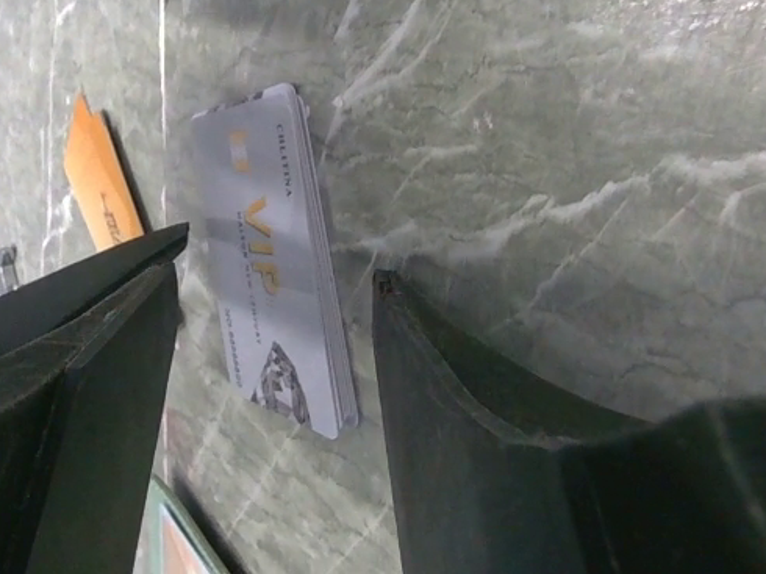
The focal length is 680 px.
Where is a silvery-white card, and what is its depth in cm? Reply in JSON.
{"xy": [246, 146], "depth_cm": 18.3}
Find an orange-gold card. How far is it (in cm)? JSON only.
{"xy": [94, 172], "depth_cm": 28.8}
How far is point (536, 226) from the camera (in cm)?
11.8
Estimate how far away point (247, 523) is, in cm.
23.6
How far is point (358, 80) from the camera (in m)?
0.149
